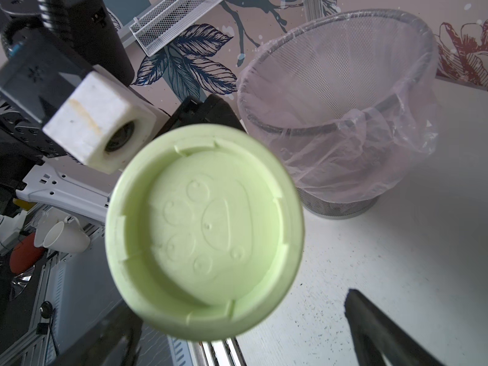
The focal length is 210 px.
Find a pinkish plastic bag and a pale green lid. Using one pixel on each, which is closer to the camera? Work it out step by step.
Pinkish plastic bag: pixel (323, 78), depth ≈ 39.3 cm
Pale green lid: pixel (205, 224), depth ≈ 8.6 cm
Depths: 8.6 < 39.3
Answer: pale green lid
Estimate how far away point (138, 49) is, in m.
0.56
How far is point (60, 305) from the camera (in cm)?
63.2
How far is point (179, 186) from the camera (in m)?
0.09
